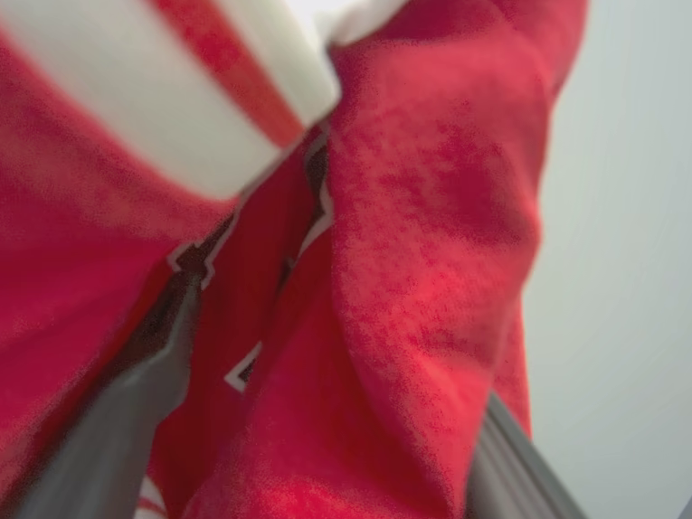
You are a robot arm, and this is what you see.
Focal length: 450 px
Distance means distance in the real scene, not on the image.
Q: How far is pixel (x=604, y=238) away from pixel (x=600, y=353)?
A: 13.5 centimeters.
Q: distance pixel (x=665, y=376) and pixel (x=620, y=74)
A: 34.1 centimeters.
Q: Depth reading at pixel (x=600, y=353)?
A: 56.6 centimeters.
